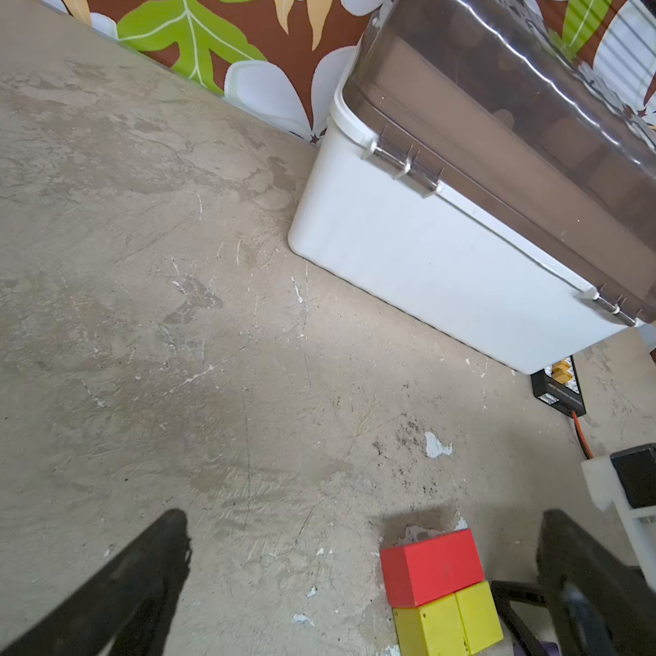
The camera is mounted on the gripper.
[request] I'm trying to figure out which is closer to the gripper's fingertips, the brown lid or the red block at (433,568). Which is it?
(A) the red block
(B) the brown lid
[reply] A
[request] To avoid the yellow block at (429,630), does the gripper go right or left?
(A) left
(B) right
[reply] A
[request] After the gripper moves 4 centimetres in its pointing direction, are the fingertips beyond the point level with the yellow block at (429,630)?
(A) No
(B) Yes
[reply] A
